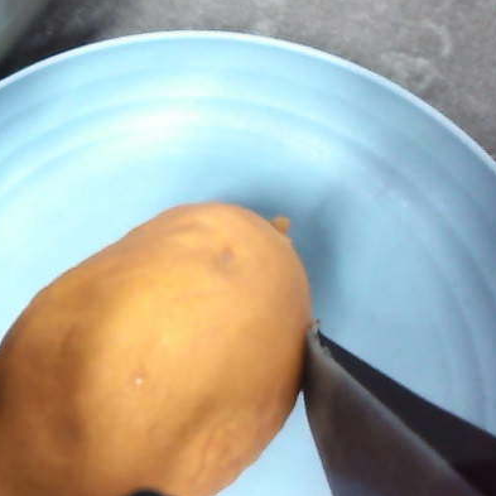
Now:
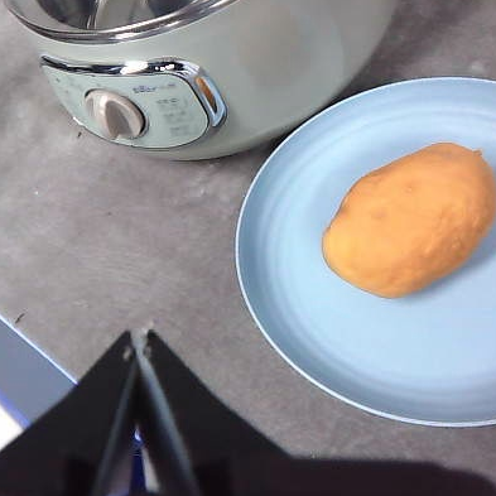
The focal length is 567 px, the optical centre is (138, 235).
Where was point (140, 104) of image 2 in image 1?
out of view
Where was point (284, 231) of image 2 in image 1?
out of view
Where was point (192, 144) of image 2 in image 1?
out of view
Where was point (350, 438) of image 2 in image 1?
out of view
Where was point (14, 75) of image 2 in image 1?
out of view
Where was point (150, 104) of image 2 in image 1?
out of view
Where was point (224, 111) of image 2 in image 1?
out of view
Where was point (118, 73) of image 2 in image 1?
out of view
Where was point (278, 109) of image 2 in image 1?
out of view
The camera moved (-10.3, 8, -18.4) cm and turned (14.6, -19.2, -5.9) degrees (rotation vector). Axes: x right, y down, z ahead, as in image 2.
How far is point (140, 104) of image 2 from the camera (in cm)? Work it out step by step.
In image 1: out of view, so can't triangulate
Depth ≈ 33.0 cm
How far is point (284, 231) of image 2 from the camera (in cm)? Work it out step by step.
In image 1: out of view, so can't triangulate
Depth ≈ 35.2 cm
